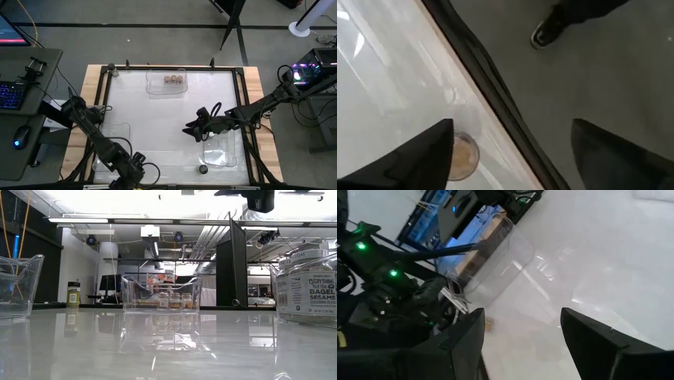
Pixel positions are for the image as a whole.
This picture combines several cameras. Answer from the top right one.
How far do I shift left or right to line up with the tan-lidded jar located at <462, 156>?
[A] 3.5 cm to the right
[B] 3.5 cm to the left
B
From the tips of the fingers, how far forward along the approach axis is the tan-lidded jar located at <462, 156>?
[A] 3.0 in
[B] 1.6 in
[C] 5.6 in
A
